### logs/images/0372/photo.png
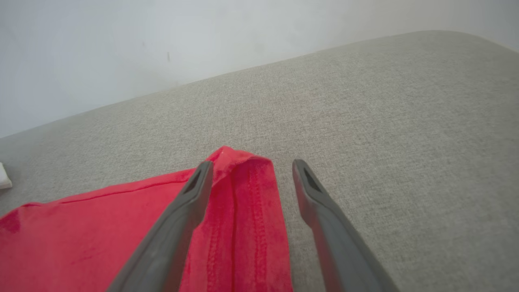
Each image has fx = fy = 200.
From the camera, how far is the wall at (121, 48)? approx. 38.2 centimetres
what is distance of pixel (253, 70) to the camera approx. 26.8 centimetres
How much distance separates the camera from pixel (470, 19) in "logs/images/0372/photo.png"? approx. 37.8 centimetres
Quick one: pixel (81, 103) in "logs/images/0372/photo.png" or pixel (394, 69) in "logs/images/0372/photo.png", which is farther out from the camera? pixel (81, 103) in "logs/images/0372/photo.png"
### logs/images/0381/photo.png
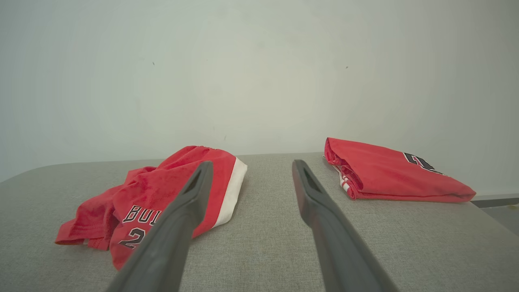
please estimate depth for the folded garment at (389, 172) approx. 33.8 centimetres
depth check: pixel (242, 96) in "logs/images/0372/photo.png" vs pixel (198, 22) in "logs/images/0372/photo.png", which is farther pixel (198, 22) in "logs/images/0372/photo.png"
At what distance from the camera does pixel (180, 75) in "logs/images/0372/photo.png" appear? approx. 43.3 centimetres
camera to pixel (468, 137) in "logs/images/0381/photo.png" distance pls approx. 65.3 centimetres
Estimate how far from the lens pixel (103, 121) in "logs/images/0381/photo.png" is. approx. 66.3 centimetres
